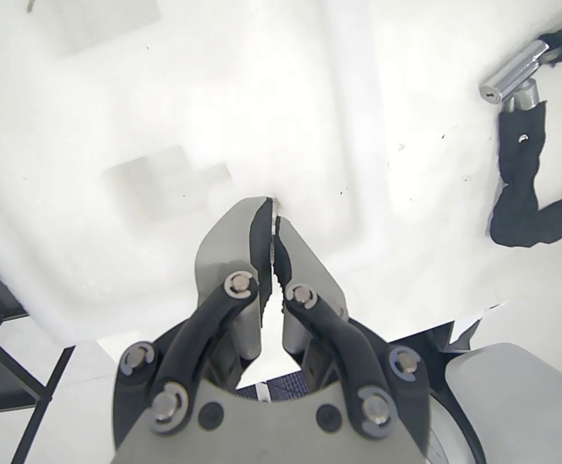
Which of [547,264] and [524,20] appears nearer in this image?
[524,20]

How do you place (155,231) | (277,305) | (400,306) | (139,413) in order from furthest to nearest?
(400,306) > (277,305) > (155,231) > (139,413)

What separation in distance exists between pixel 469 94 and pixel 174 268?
26.3 centimetres

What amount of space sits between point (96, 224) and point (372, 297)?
259 mm

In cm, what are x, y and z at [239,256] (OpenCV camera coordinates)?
(-1.5, 0.9, 10.2)

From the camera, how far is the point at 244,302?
86mm

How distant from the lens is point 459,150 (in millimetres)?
221

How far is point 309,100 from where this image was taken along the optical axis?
180mm

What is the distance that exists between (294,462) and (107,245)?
20.9 centimetres

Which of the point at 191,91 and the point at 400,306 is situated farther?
the point at 400,306

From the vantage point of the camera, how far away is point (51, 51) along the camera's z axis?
5.55 inches

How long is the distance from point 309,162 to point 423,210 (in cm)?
11.8

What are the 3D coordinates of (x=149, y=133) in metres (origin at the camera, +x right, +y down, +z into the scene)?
(-0.086, -0.064, 0.173)

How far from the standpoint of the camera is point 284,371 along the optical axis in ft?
1.066

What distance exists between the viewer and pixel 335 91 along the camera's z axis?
0.180m

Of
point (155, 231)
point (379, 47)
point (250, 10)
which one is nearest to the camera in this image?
point (250, 10)

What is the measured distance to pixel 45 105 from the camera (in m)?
0.154

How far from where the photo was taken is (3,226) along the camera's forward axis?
185mm

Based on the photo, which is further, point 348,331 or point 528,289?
point 528,289

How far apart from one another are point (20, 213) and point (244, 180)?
0.162 metres

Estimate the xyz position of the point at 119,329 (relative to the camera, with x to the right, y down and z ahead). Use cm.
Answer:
(-14.7, 8.9, 24.6)

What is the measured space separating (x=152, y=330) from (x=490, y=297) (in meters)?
0.382

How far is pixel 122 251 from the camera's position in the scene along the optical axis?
211 mm
